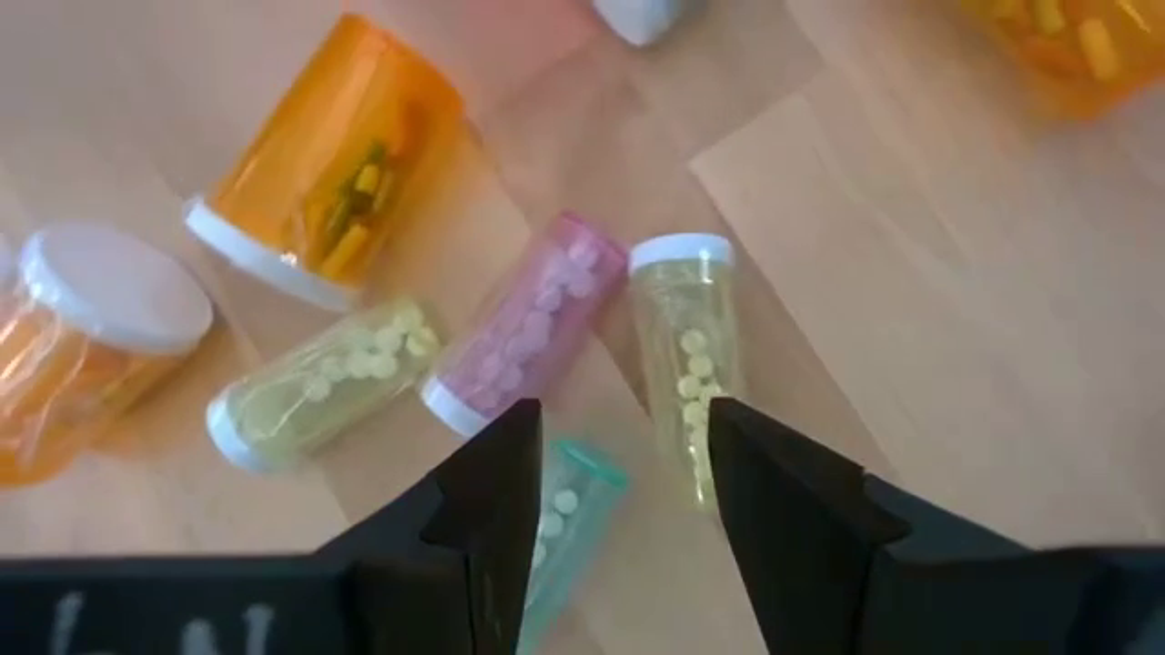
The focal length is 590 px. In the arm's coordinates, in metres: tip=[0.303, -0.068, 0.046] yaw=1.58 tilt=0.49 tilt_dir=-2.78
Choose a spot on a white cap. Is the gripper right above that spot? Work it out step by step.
White cap: at (99, 275)
Spot straight below the gripper: (658, 417)
Error right in the picture ≈ -0.144 m
Error up in the picture ≈ 0.036 m
Picture right, in the arm's axes = (cos(yaw), sin(yaw)) = (cos(1.58), sin(1.58)) = (-0.009, 1.000)
Picture up, in the arm's axes = (-sin(yaw), cos(yaw)) = (-1.000, -0.009)
Move = error right · picture right + error up · picture up = -0.144 · (-0.009, 1.000) + 0.036 · (-1.000, -0.009) = (-0.035, -0.144) m
Goal = tip + move = (0.303, -0.068) + (-0.035, -0.144) = (0.268, -0.212) m
Length of the move = √((-0.035)² + (-0.144)²) = 0.148 m
Lined up (within 0.02 m)? 0.148 ≥ 0.02, so no
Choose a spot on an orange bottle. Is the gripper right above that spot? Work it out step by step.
Orange bottle: at (297, 219)
Spot straight below the gripper: (658, 417)
Error right in the picture ≈ -0.090 m
Error up in the picture ≈ 0.050 m
Picture right, in the arm's axes = (cos(yaw), sin(yaw)) = (cos(1.58), sin(1.58)) = (-0.009, 1.000)
Picture up, in the arm's axes = (-sin(yaw), cos(yaw)) = (-1.000, -0.009)
Move = error right · picture right + error up · picture up = -0.090 · (-0.009, 1.000) + 0.050 · (-1.000, -0.009) = (-0.049, -0.090) m
Goal = tip + move = (0.303, -0.068) + (-0.049, -0.090) = (0.254, -0.158) m
Length of the move = √((-0.049)² + (-0.090)²) = 0.102 m
Lined up (within 0.02 m)? 0.102 ≥ 0.02, so no
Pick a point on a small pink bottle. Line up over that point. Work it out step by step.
Small pink bottle: at (499, 366)
Spot straight below the gripper: (658, 417)
Error right in the picture ≈ -0.040 m
Error up in the picture ≈ 0.013 m
Picture right, in the arm's axes = (cos(yaw), sin(yaw)) = (cos(1.58), sin(1.58)) = (-0.009, 1.000)
Picture up, in the arm's axes = (-sin(yaw), cos(yaw)) = (-1.000, -0.009)
Move = error right · picture right + error up · picture up = -0.040 · (-0.009, 1.000) + 0.013 · (-1.000, -0.009) = (-0.013, -0.040) m
Goal = tip + move = (0.303, -0.068) + (-0.013, -0.040) = (0.290, -0.108) m
Length of the move = √((-0.013)² + (-0.040)²) = 0.042 m
Lined up to begin with (within 0.02 m)? 0.042 ≥ 0.02, so no
